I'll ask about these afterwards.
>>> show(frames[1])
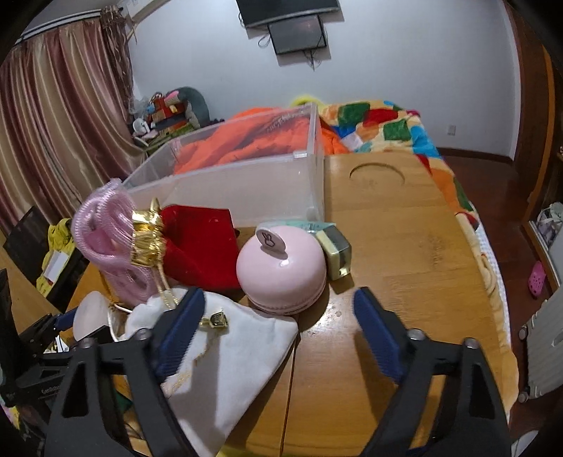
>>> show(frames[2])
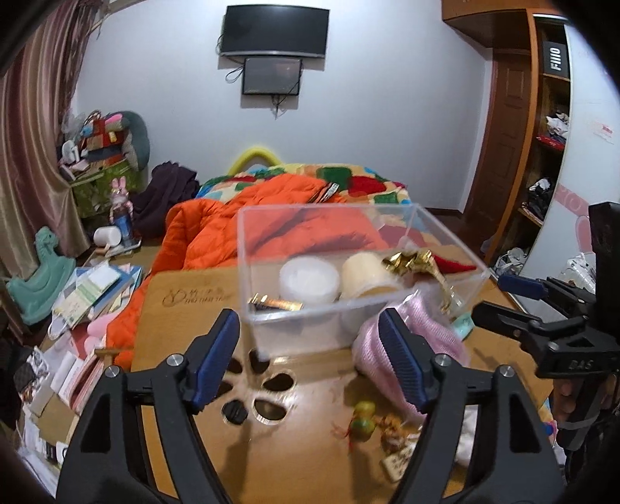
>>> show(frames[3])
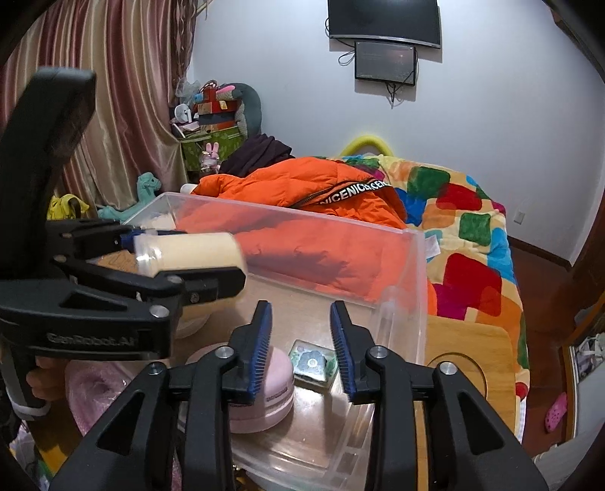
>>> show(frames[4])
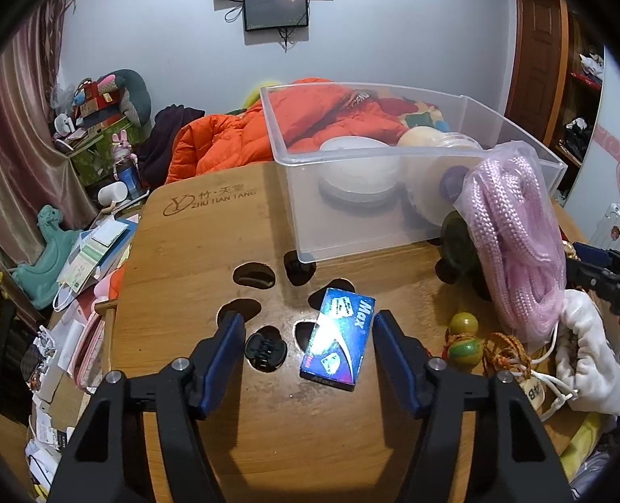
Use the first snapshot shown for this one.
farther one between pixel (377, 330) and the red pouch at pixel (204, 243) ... The red pouch at pixel (204, 243).
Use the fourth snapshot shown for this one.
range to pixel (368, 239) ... 0.146 metres.
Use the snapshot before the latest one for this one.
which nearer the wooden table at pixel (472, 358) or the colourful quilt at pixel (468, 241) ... The wooden table.
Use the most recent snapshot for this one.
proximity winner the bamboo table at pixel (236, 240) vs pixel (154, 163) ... The bamboo table at pixel (236, 240).
